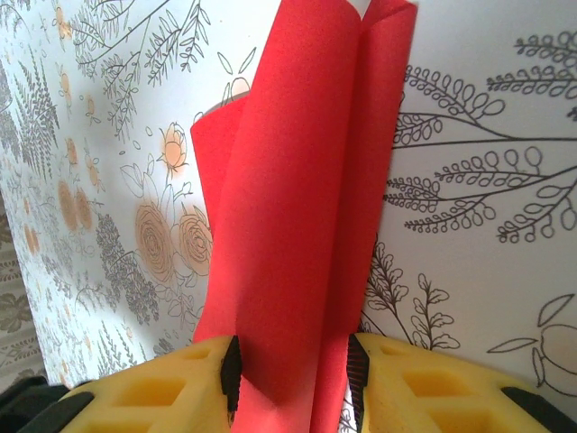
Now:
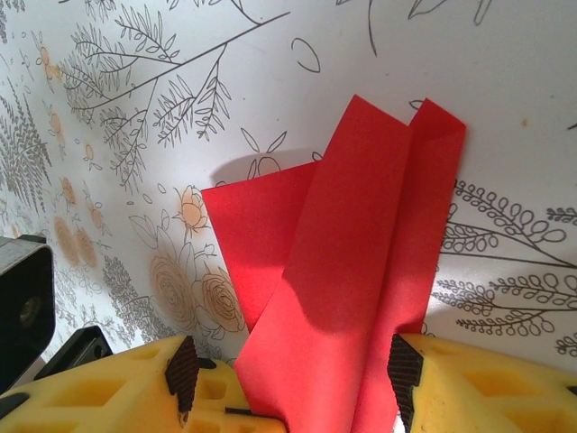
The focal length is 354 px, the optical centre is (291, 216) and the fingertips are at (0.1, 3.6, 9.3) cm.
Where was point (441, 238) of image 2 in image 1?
[389, 131]
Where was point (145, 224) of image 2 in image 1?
[133, 172]
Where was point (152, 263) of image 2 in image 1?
[138, 214]
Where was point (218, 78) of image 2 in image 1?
[200, 5]
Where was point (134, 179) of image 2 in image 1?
[127, 127]
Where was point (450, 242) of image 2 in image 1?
[398, 135]
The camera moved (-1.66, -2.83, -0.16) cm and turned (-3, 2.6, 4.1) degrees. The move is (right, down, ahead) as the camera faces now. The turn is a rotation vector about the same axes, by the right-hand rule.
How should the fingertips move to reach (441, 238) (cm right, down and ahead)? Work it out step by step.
Same point in image 1: (389, 131)
Lens distortion: small
With the camera's turn undone = (389, 131) rotated by (3, -2.6, -4.1) degrees = (366, 106)
Shift in y = 106 - 238 = -132 px
Pixels from centre = 106 - 216 = -110 px
Depth = (focal length * move down - pixels from centre * move ahead) / shift = (354 * (-2.83) - (-110) * (-0.16)) / (-132) = (-1001.82 - 17.6) / (-132) = -1019.42 / (-132) = 7.7 cm
Right of the camera = (x - centre x) * depth / focal length = (441 - 291) * 7.7 / 354 = 3.3 cm
Down from the camera = (y - centre y) * depth / focal length = (238 - 216) * 7.7 / 354 = 0.5 cm
Offset = (right, down, depth) - fingertips = (3.3, 0.5, 7.7) - (0.1, 3.6, 9.3) = (3.2, -3.1, -1.6) cm
Between the fingers? no
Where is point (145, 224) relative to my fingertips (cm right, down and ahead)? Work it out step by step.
Same point in image 1: (133, 172)
Lens distortion: small
With the camera's turn undone = (133, 172) rotated by (3, -2.6, -4.1) degrees = (109, 164)
Shift in y = 164 - 224 = -60 px
Pixels from centre = 164 - 216 = -52 px
Depth = (focal length * move down - pixels from centre * move ahead) / shift = (354 * (-2.83) - (-52) * (-0.16)) / (-60) = (-1001.82 - 8.32) / (-60) = -1010.14 / (-60) = 16.8 cm
Right of the camera = (x - centre x) * depth / focal length = (145 - 291) * 16.8 / 354 = -6.9 cm
Down from the camera = (y - centre y) * depth / focal length = (224 - 216) * 16.8 / 354 = 0.4 cm
Offset = (right, down, depth) - fingertips = (-6.9, 0.4, 16.8) - (0.1, 3.6, 9.3) = (-7.0, -3.2, 7.5) cm
Between the fingers? no
